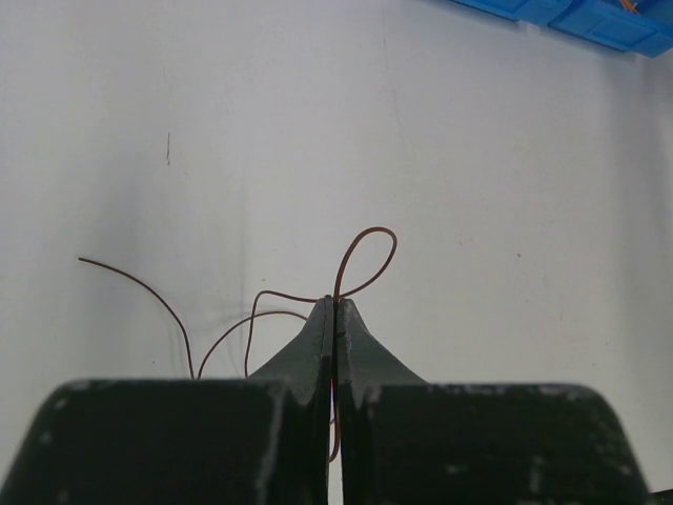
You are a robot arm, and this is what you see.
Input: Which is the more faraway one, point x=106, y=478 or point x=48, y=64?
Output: point x=48, y=64
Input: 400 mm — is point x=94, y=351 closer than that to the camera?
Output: Yes
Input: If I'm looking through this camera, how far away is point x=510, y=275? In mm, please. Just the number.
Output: 406
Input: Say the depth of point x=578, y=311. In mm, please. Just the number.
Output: 430
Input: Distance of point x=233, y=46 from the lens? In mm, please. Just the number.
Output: 339
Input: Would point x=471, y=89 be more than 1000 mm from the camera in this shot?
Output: No
